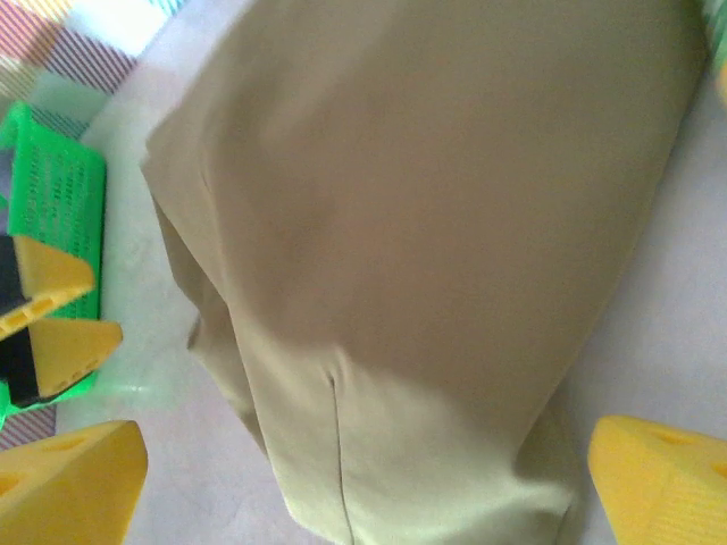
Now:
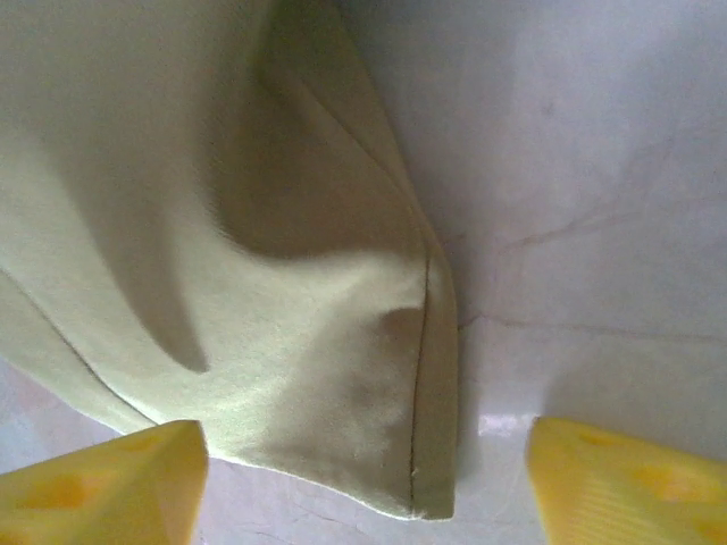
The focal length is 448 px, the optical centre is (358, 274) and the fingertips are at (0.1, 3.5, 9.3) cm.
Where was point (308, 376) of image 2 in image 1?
[475, 531]
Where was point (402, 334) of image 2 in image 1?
[545, 527]
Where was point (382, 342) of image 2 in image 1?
[531, 527]
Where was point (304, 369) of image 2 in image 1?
[476, 527]
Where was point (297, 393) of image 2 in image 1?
[461, 539]
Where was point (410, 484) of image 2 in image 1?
out of view
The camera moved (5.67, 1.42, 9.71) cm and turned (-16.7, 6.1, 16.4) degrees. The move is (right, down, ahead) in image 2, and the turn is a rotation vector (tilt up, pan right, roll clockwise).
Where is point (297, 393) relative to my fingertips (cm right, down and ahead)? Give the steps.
In image 1: (461, 539)
Lens distortion: small
With the camera's turn undone = (461, 539) rotated by (16.7, -6.1, -16.4) degrees = (448, 355)
Parallax in x = 448 − 297 = 151 px
Pixels from centre = 448 − 358 = 90 px
Depth = (focal length × move right − pixels from centre × move ahead) / parallax = (448 × 5.67 − 90 × 9.71) / 151 = (2540.16 − 873.9) / 151 = 1666.26 / 151 = 11.0 cm
Right of the camera = (x − centre x) × depth / focal length = (297 − 358) × 11.0 / 448 = -1.5 cm
Down from the camera = (y − centre y) × depth / focal length = (393 − 274) × 11.0 / 448 = 2.9 cm
Offset = (right, down, depth) − fingertips = (-1.5, 2.9, 11.0) − (0.1, 3.5, 9.3) = (-1.6, -0.6, 1.7) cm
Between the fingers? no
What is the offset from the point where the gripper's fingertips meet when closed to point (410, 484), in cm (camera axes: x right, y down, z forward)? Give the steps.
In image 1: out of view, so can't triangulate
Depth by eye ≈ 11.0 cm
Right of the camera = (x − centre x) × depth / focal length = (410 − 358) × 11.0 / 448 = 1.3 cm
Down from the camera = (y − centre y) × depth / focal length = (484 − 274) × 11.0 / 448 = 5.2 cm
Offset = (right, down, depth) − fingertips = (1.3, 5.2, 11.0) − (0.1, 3.5, 9.3) = (1.2, 1.7, 1.7) cm
Between the fingers? no
